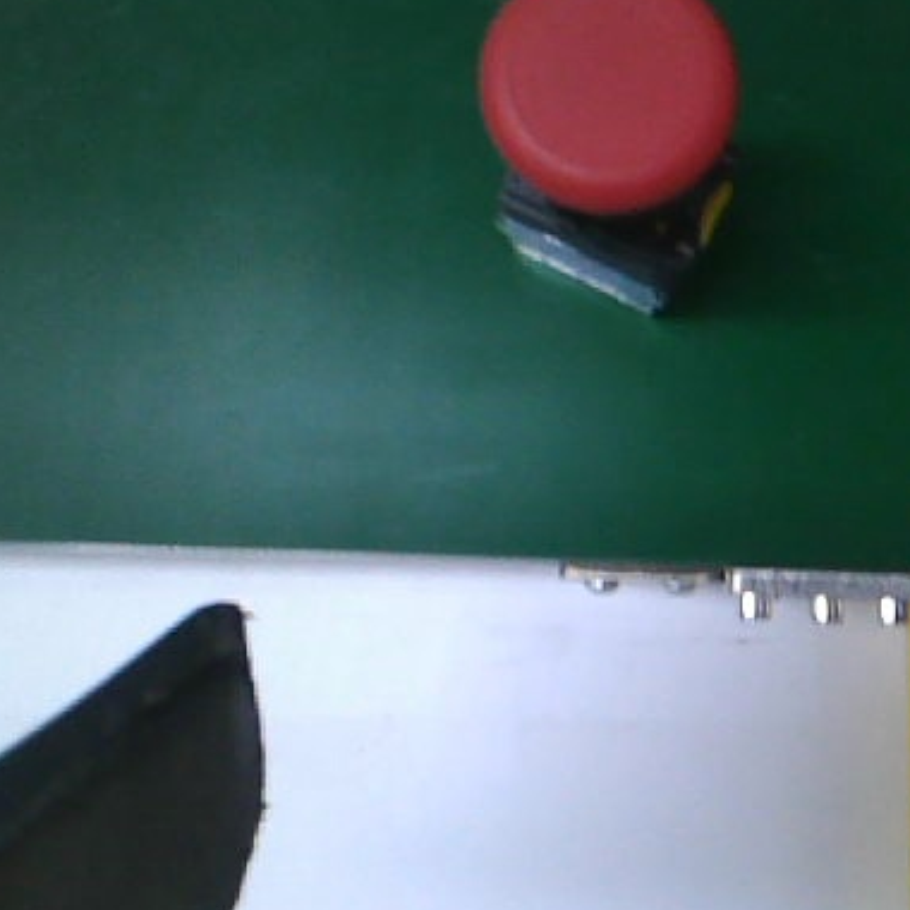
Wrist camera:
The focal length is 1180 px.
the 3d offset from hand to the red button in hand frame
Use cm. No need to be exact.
1 centimetre to the left, 5 centimetres up and 8 centimetres forward to reach the red button.

